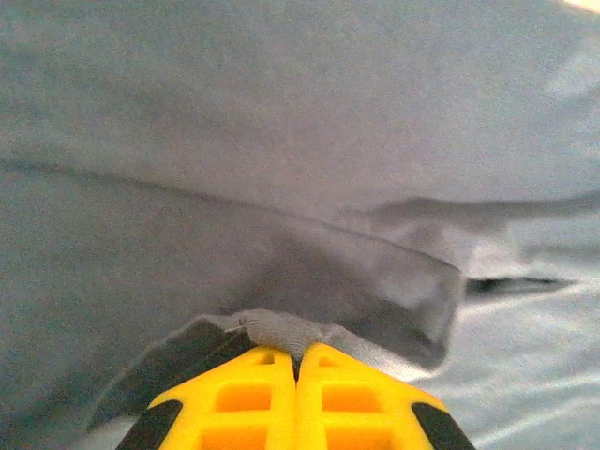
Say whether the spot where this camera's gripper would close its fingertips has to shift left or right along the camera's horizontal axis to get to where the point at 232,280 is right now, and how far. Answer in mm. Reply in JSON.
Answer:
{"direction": "left", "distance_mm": 22}

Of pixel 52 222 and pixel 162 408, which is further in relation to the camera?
pixel 52 222

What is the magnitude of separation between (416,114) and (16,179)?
140mm

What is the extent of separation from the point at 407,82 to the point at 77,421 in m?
0.167

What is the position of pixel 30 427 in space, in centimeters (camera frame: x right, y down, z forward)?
(-8.1, 6.1, 11.2)

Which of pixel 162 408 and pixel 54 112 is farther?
pixel 54 112

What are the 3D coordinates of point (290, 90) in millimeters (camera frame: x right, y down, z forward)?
(-1, -48, 129)

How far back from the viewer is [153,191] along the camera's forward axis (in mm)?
118

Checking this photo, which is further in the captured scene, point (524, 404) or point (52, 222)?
point (524, 404)

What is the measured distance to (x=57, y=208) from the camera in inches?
4.32

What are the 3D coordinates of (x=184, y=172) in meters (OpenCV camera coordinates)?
(-0.036, -0.018, 0.120)

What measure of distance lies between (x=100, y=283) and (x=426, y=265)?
117 mm

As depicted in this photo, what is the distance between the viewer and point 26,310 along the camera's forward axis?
0.362 ft

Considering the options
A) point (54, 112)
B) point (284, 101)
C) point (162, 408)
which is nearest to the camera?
point (162, 408)

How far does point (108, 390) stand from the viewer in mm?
118

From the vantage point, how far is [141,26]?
0.363 ft

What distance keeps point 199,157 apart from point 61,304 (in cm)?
6.3

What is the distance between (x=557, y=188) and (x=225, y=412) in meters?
0.193

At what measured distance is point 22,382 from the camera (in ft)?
0.362

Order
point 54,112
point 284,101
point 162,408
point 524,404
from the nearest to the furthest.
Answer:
point 162,408 < point 54,112 < point 284,101 < point 524,404

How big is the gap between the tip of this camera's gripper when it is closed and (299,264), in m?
0.048

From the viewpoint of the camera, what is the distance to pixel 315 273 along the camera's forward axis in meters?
0.138

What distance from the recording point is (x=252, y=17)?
0.397 feet

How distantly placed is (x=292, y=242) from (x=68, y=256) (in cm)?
7.2

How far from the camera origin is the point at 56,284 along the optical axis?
0.368ft

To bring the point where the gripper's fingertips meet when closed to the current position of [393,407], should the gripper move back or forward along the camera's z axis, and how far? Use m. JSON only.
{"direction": "back", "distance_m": 0.031}

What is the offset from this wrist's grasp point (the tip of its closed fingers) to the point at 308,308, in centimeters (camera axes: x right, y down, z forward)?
(0.5, -0.4, 4.2)
